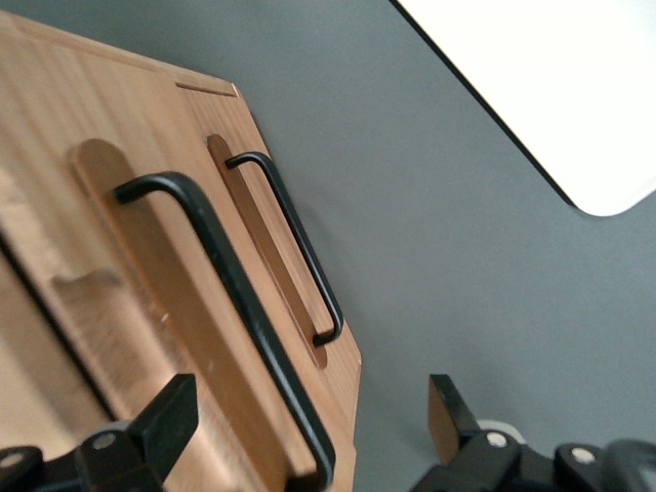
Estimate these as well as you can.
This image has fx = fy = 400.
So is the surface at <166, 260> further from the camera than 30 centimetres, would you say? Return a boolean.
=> false
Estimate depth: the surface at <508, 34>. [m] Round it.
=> Close to 0.36 metres.
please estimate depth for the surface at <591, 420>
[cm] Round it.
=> Estimated at 46 centimetres.
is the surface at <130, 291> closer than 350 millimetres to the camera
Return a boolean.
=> true
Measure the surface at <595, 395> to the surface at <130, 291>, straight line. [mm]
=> roughly 507 millimetres
